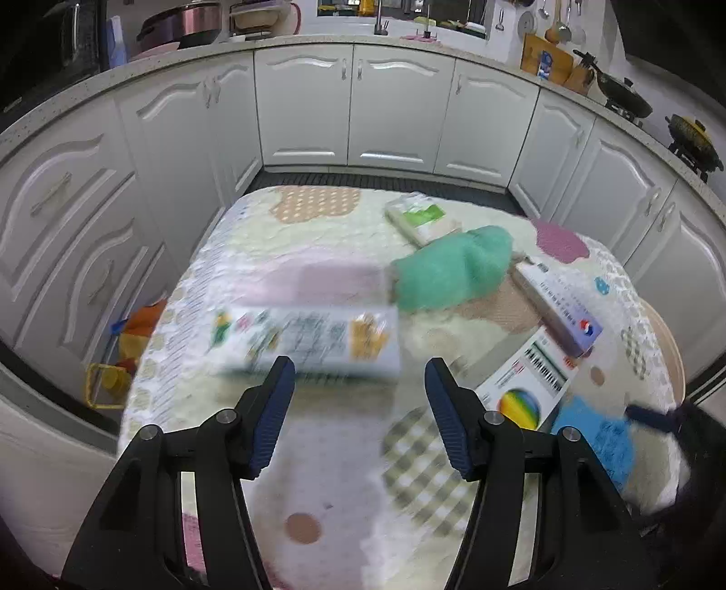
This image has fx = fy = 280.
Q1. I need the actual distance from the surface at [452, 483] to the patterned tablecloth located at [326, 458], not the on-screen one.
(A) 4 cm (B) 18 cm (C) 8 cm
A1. (C) 8 cm

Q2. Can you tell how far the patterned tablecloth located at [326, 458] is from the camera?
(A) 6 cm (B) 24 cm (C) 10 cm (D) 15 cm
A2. (D) 15 cm

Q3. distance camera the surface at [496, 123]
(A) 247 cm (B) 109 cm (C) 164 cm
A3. (B) 109 cm

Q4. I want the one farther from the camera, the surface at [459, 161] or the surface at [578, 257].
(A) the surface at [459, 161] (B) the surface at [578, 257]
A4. (A) the surface at [459, 161]

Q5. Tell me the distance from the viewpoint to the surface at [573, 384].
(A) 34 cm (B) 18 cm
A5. (B) 18 cm

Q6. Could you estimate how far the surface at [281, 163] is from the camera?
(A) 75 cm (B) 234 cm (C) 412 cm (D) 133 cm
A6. (D) 133 cm

